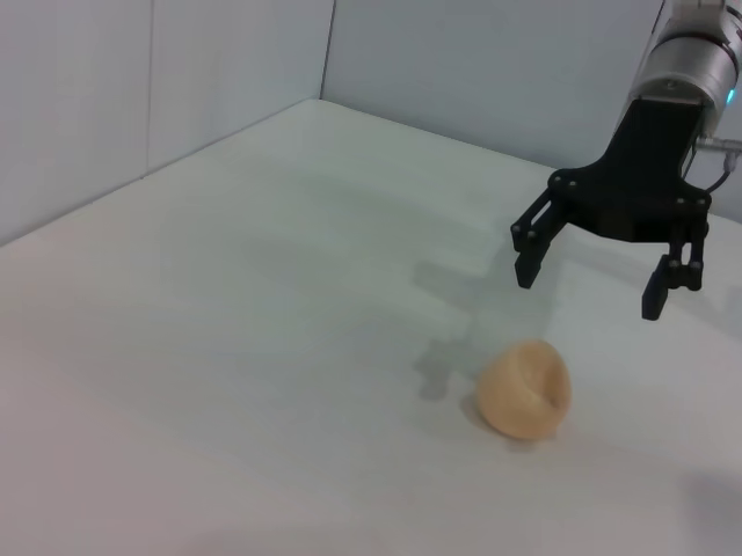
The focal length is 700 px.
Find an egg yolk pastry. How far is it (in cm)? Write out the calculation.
Position in the image: (523, 390)
Endpoints: (492, 426), (561, 358)
Span in pixels = √((561 − 492)² + (426 − 358)²) = 97 px
Actual span ≈ 6.1 cm
Depth = focal length × actual span / span in pixels = 700 × 6.1 / 97 = 44.0 cm
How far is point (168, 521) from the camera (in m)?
0.343
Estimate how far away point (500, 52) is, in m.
0.876
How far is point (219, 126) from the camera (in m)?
0.753
